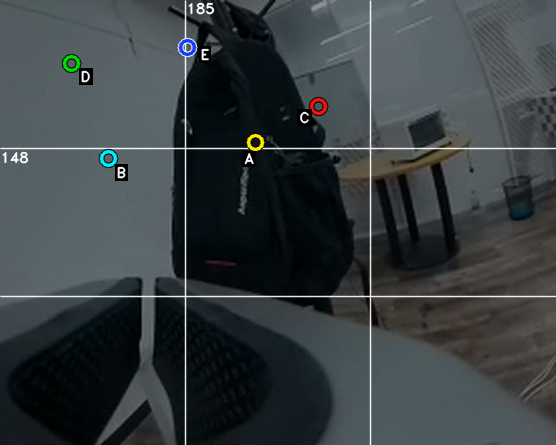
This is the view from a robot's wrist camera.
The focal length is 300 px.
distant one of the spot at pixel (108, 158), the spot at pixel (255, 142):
The spot at pixel (108, 158).
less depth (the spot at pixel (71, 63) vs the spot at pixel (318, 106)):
The spot at pixel (71, 63).
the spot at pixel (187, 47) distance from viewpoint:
8.3 feet.
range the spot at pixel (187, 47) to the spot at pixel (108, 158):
5.8 feet.
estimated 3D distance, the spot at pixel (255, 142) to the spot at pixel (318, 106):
9.8 feet.
